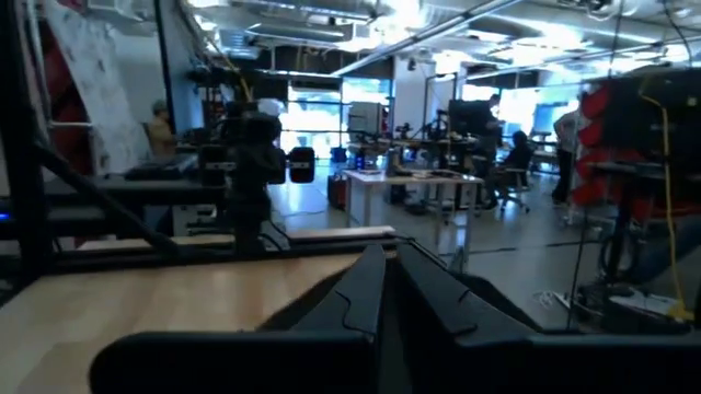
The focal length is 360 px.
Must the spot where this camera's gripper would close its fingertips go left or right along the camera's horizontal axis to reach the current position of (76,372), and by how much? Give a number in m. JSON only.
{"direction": "left", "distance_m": 0.334}

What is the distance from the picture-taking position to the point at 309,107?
18.066ft

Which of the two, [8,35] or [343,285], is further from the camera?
[8,35]

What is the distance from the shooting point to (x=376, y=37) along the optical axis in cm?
573.5

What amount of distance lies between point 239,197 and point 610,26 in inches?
271.88

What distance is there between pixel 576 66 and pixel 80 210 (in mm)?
6890

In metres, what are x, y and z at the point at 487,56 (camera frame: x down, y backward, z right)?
(-2.366, -5.865, 2.228)

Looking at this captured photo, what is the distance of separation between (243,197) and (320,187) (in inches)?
183.30

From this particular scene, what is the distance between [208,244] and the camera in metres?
0.791

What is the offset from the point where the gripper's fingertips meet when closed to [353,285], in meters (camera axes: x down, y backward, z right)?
(0.000, 0.033, -0.011)

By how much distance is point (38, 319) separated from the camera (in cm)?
50.8

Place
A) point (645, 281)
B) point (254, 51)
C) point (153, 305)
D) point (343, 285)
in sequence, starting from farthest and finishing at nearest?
point (254, 51) → point (645, 281) → point (153, 305) → point (343, 285)

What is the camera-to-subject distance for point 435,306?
6.6 cm

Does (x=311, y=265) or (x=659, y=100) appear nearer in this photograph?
(x=311, y=265)

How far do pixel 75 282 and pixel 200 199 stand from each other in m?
0.520

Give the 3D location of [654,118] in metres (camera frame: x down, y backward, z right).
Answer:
(-0.462, -2.024, 1.731)

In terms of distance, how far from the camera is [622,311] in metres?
2.092

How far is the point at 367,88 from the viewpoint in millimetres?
5770

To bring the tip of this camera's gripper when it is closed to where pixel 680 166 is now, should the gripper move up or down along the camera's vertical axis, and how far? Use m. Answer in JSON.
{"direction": "up", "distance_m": 0.191}

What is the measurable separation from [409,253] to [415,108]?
5.948 metres

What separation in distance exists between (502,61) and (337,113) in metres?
2.878

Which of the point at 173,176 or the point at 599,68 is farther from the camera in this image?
the point at 599,68

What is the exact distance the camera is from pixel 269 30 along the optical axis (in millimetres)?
5370

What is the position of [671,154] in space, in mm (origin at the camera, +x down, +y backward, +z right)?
(-239, -1910, 1728)

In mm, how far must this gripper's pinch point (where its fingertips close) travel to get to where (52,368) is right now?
505

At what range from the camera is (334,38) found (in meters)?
5.648

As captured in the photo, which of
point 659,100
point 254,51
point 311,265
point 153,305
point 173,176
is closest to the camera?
point 153,305
